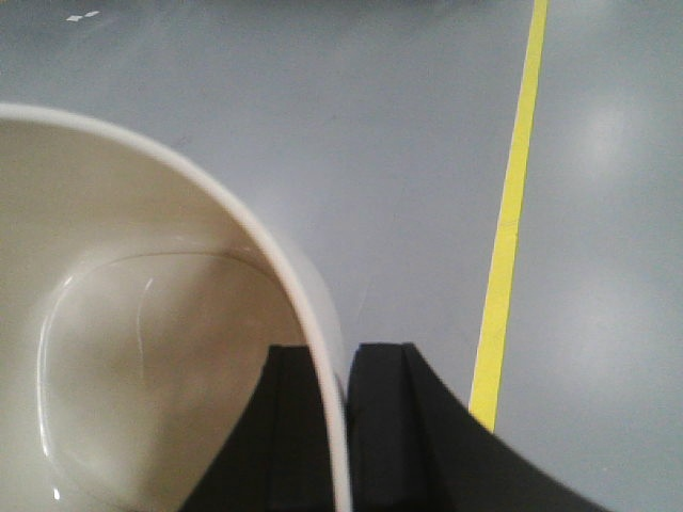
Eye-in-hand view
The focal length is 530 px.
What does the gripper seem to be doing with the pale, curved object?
Holding or grasping it
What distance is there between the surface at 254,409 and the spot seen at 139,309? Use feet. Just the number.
0.3
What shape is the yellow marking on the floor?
A long, straight stripe
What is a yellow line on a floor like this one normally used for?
It is normally used to mark out lanes, walkways or work areas.
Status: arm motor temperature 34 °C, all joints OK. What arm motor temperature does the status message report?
The arm motor temperature is 34 °C.
